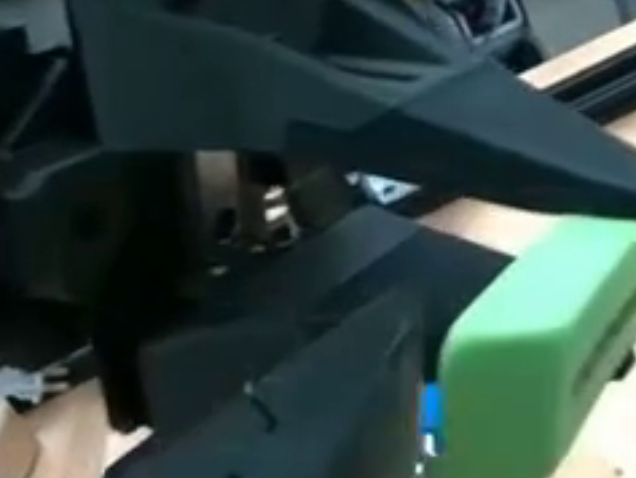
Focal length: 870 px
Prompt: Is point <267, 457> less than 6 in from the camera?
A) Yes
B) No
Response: A

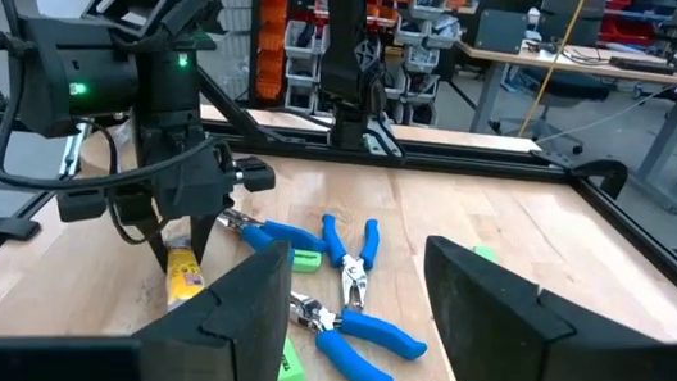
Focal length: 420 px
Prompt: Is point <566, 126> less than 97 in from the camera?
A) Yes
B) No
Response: B

